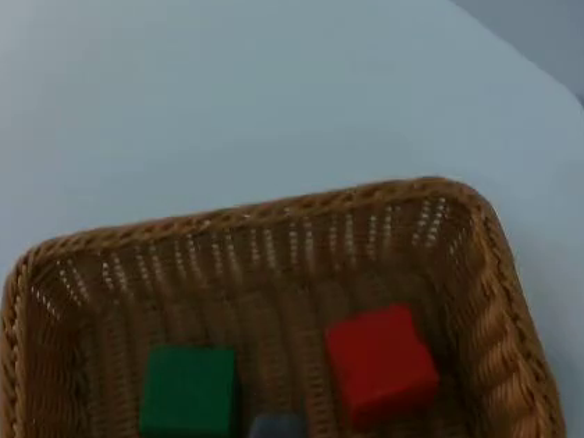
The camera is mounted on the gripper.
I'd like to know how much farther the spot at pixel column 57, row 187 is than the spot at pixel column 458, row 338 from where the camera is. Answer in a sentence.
Relative to the camera, the spot at pixel column 57, row 187 is deeper than the spot at pixel column 458, row 338 by 8.1 centimetres.

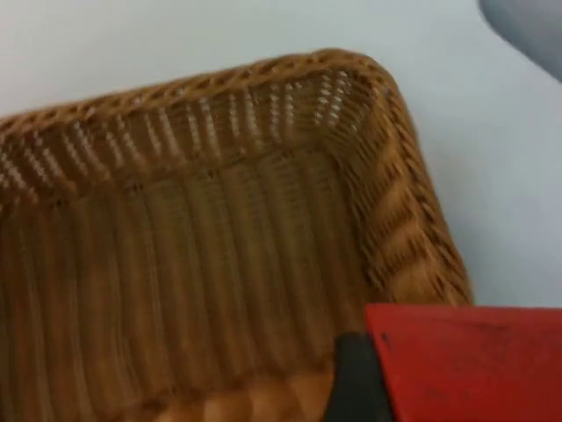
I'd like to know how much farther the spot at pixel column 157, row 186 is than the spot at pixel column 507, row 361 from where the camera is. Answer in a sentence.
Relative to the camera, the spot at pixel column 157, row 186 is deeper than the spot at pixel column 507, row 361 by 23.3 centimetres.

